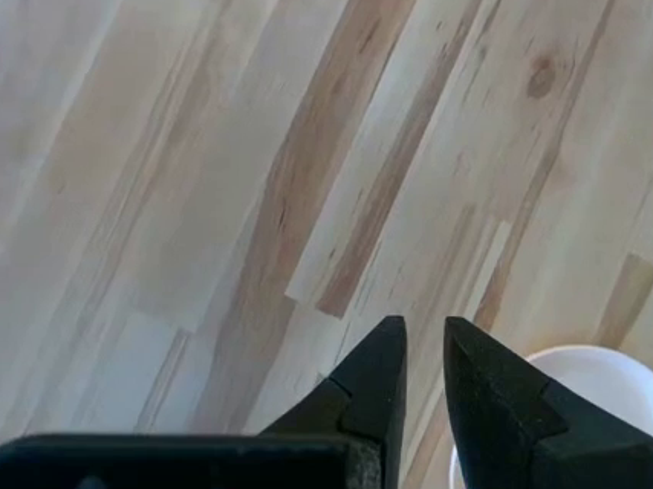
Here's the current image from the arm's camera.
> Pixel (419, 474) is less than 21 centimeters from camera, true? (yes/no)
no
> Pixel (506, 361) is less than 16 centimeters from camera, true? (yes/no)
yes
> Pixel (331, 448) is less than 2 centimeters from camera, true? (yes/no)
no
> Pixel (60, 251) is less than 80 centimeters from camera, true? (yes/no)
yes
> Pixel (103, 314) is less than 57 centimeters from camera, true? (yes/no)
yes
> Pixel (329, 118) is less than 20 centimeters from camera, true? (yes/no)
no
